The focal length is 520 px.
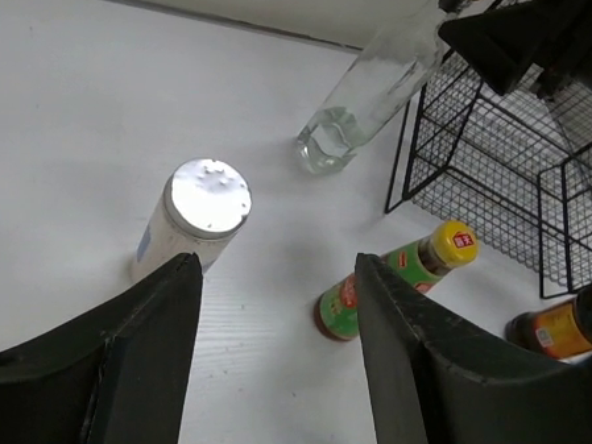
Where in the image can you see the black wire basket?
[532, 179]

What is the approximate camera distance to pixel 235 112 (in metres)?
0.568

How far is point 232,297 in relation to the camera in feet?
1.542

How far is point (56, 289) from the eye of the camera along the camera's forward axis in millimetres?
406

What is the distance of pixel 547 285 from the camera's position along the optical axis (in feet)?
2.191

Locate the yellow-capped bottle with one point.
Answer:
(400, 276)

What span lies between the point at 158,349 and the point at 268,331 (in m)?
0.372

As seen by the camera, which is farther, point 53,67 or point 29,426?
point 53,67

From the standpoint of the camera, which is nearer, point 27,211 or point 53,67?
point 27,211

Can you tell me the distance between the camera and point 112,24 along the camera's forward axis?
54.8 cm

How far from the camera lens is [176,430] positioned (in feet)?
0.393

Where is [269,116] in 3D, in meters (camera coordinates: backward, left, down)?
(-0.589, 0.030, -0.121)

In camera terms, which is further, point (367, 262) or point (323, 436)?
point (323, 436)

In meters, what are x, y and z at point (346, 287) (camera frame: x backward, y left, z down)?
(-0.455, -0.044, 0.058)

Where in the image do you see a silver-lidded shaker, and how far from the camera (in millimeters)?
(197,214), 322 millimeters

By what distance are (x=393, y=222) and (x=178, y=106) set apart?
0.895ft

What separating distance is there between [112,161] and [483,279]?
1.443ft

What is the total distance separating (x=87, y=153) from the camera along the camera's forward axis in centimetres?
46.9

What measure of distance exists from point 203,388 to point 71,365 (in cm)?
37.3

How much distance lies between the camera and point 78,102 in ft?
1.600
